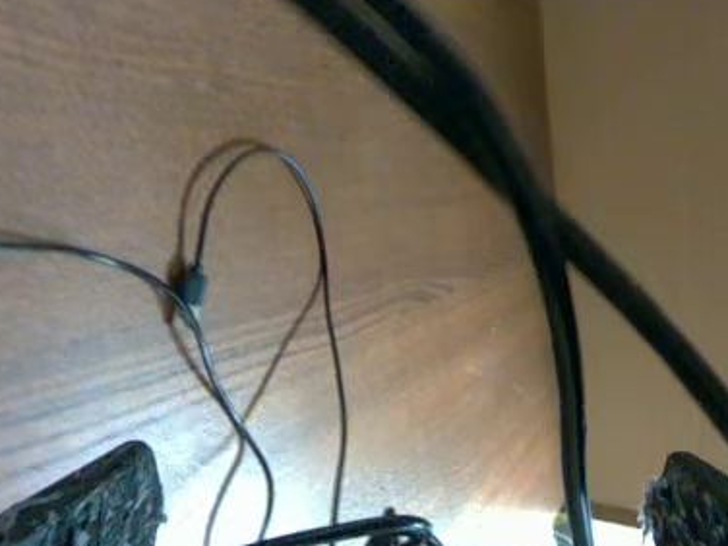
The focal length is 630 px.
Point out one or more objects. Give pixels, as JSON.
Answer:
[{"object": "thick black arm cable", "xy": [440, 84]}]

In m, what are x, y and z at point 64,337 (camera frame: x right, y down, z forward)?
(-0.131, 0.028, 0.291)

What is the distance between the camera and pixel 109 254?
0.309 m

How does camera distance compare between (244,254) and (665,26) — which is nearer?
(244,254)

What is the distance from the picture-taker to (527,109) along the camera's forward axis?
2.661 feet

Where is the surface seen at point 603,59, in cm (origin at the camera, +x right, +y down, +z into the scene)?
(33.5, -30.0, 84.6)

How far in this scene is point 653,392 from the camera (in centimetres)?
87.2

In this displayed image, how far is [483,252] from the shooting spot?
2.213 feet

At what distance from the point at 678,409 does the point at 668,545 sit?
34.38 inches

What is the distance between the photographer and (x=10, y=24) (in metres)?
0.273

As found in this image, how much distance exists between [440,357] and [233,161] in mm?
295

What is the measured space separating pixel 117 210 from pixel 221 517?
0.179 m

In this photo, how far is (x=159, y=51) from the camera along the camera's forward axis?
1.094ft

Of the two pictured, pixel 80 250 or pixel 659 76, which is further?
pixel 659 76

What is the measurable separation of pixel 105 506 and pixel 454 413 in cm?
54.8

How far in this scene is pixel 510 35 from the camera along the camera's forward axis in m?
0.763

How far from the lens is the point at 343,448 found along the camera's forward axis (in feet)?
1.506

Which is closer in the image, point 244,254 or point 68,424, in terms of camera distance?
point 68,424
